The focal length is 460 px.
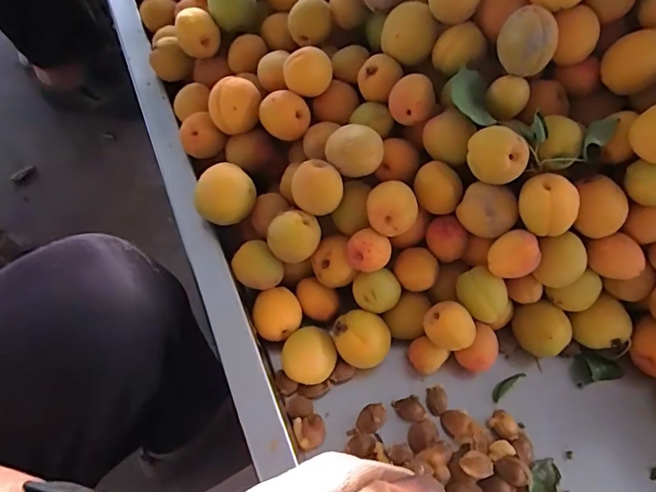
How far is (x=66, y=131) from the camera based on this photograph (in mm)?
945

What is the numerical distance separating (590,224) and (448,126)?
12.6cm

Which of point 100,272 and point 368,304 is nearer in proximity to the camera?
point 100,272

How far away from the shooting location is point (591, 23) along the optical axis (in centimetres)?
30.8

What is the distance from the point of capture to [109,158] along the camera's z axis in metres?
0.947

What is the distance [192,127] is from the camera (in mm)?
371

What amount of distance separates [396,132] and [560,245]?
14.9 cm

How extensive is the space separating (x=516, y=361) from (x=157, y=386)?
0.278 meters

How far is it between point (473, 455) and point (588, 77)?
11.40 inches

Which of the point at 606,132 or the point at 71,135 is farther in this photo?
the point at 71,135

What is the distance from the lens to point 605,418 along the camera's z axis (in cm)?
35.9

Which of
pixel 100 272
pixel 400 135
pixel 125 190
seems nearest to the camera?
pixel 100 272

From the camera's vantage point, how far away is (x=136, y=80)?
42.4cm

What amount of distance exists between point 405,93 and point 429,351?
195 millimetres

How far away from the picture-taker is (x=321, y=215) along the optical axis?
343 millimetres

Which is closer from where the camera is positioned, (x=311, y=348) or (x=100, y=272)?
(x=100, y=272)

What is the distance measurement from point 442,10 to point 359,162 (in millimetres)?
128

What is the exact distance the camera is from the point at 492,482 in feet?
1.048

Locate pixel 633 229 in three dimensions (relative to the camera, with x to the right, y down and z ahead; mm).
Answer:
(225, -12, 321)

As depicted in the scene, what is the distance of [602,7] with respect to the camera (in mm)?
306

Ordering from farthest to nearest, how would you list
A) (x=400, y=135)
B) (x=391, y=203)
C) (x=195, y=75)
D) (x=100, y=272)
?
(x=195, y=75), (x=400, y=135), (x=391, y=203), (x=100, y=272)

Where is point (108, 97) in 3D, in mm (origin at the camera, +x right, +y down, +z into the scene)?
(-428, -292, 927)

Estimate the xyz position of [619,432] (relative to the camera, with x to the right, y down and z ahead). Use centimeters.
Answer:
(23.5, 15.1, 35.3)
